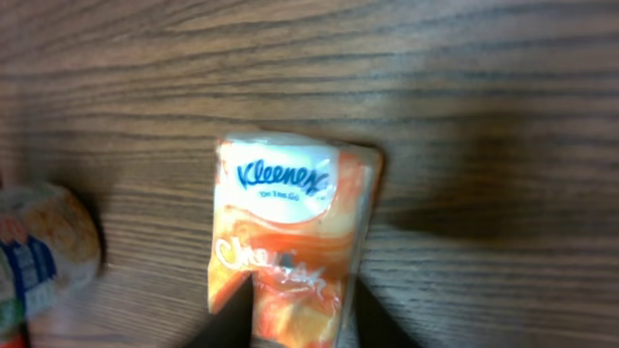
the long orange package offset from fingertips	0.3 centimetres left, 3.1 centimetres up, 0.9 centimetres forward
